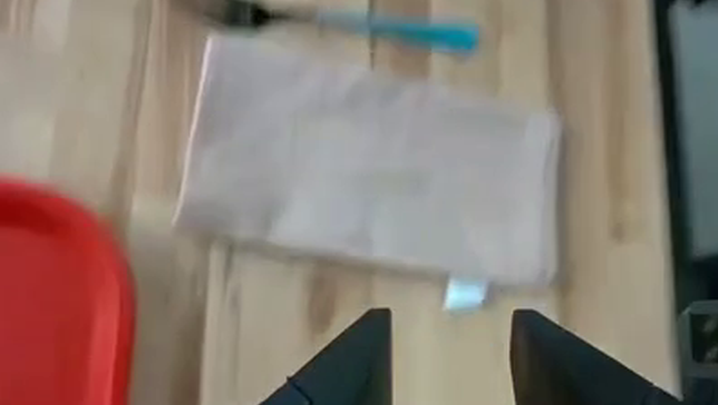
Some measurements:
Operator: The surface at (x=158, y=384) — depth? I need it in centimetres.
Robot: It's 32.0 centimetres away.
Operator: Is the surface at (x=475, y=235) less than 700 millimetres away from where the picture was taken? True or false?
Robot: true
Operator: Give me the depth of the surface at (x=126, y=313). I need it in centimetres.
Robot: That's 30.5 centimetres.
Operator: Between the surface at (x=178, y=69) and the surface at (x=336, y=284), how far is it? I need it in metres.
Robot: It's about 0.159 metres.
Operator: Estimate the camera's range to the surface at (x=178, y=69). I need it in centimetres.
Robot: The camera is 36.7 centimetres from the surface at (x=178, y=69).
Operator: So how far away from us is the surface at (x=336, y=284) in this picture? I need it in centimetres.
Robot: Somewhere near 35.4 centimetres.
